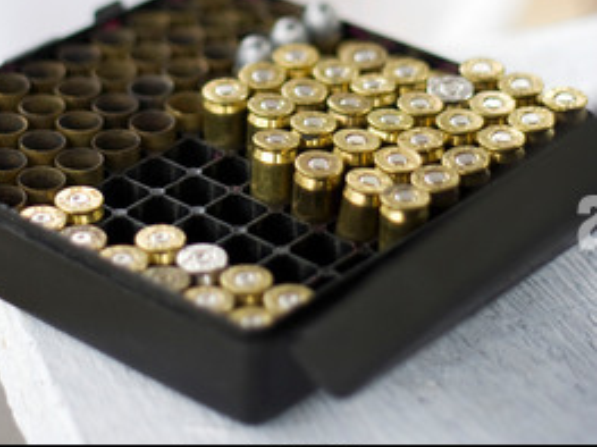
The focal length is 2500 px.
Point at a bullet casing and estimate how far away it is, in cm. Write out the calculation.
Location: (273, 166)
Edge pixels: (271, 207), (278, 130)
Apparent span = √((278 − 271)² + (207 − 130)²) = 77 px
Physical span ≈ 1.9 cm
Distance = focal length × physical span ÷ apparent span = 2500 × 1.9 ÷ 77 = 61.7 cm
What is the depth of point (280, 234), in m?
0.610
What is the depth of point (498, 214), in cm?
60.2
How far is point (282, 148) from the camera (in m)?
0.613
